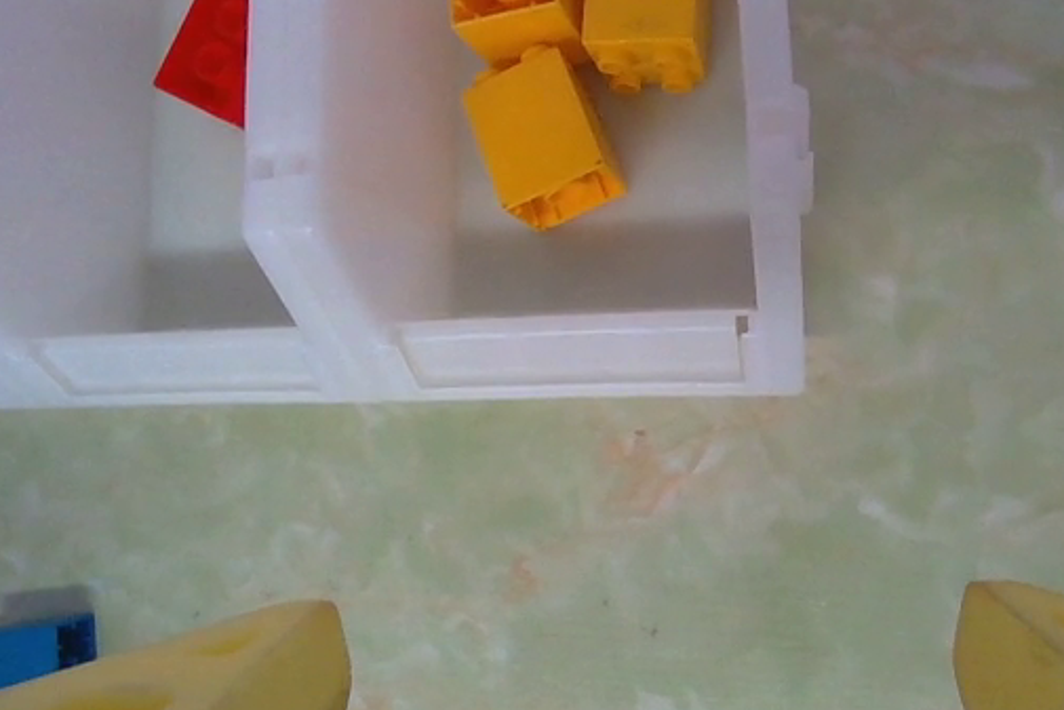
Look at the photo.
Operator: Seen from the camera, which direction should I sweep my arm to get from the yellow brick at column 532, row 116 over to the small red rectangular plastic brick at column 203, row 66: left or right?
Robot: left
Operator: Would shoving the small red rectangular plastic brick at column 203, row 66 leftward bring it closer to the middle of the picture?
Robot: no
